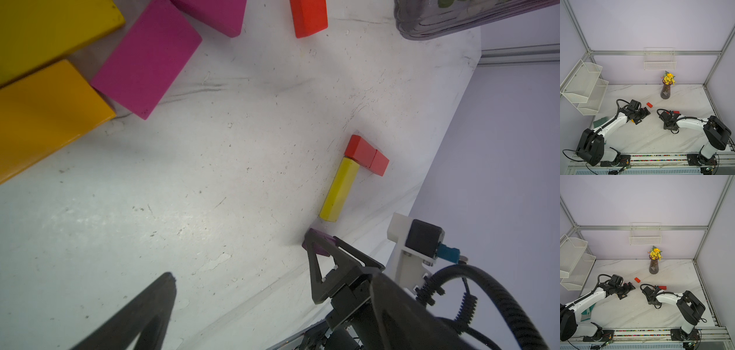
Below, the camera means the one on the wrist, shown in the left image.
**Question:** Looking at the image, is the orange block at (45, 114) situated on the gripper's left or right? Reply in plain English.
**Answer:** To center on the orange block at (45, 114), the arm must translate left.

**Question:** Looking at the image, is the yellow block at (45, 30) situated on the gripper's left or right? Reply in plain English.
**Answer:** To center on the yellow block at (45, 30), the arm must translate left.

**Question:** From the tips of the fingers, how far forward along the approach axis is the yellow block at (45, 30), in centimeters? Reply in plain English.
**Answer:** Counting only the direction the gripper points, the yellow block at (45, 30) is ahead of the jaw tips by 4.1 centimeters.

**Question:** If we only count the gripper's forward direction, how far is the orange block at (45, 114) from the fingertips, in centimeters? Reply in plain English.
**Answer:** The axial distance from the jaws to the orange block at (45, 114) is 3.3 centimeters.

